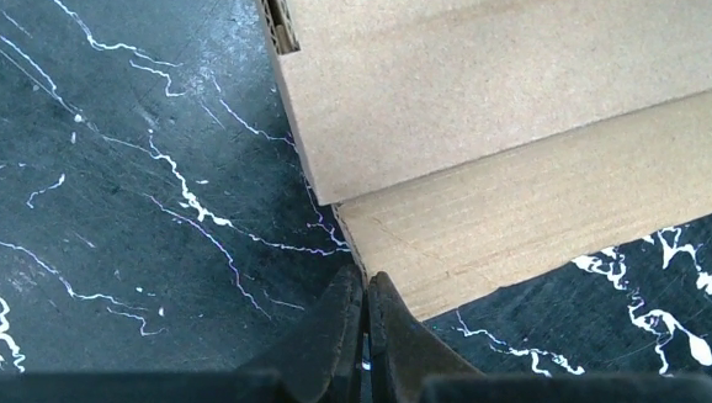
<question>how much deeper in the frame is the point at x=574, y=232 than the point at x=646, y=11
Report lengths in cm. Round it.</question>
<answer>6</answer>
<question>how much deeper in the frame is the point at x=616, y=195 than the point at x=78, y=4
Report lengths in cm. Round it.</question>
<answer>3</answer>
<question>Taking 30 cm as the threshold, is the point at x=280, y=222 beyond it from the camera? Write 1 for yes and 0 for no.</question>
<answer>0</answer>
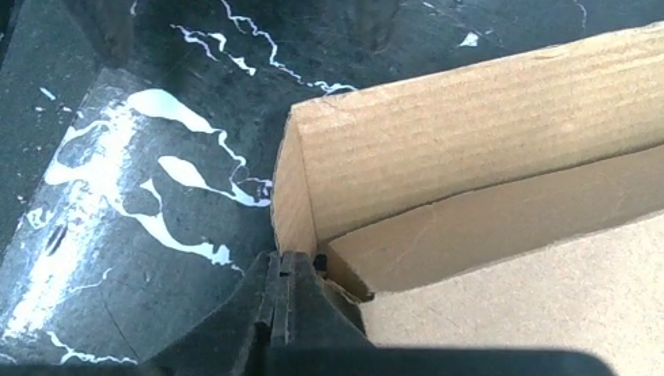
<question>Taking 8 cm as the threshold, is the point at x=177, y=45 beyond it from the camera? Write 1 for yes and 0 for no.</question>
<answer>1</answer>
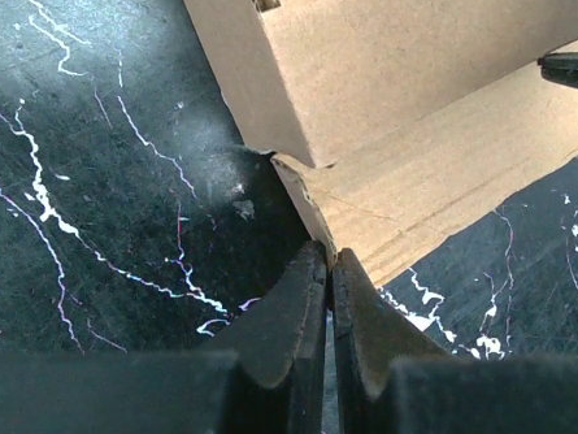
<question>Taking 20 cm as the threshold, is the point at x=34, y=187 beyond it from the camera? Write 1 for yes and 0 for no.</question>
<answer>0</answer>
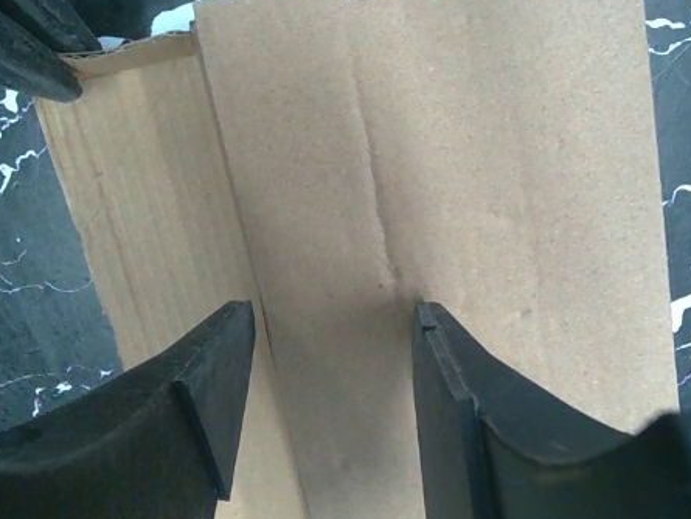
<question>Taking 32 cm as the threshold, is the point at x=586, y=123 beyond it from the camera? Write 1 for yes and 0 for no.</question>
<answer>0</answer>
